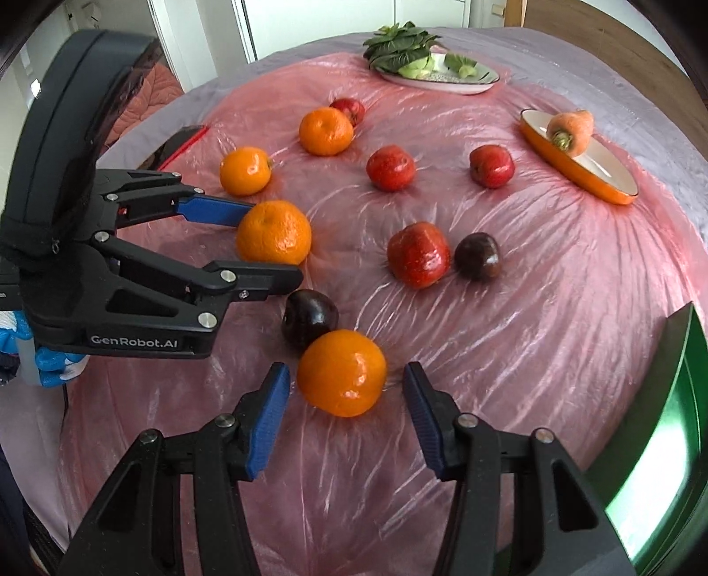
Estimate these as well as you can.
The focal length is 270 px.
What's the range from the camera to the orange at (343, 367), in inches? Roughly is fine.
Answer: Measured from the camera, the orange at (343, 367) is 4 in away.
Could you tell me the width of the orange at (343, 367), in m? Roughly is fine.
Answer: The real width of the orange at (343, 367) is roughly 0.04 m.
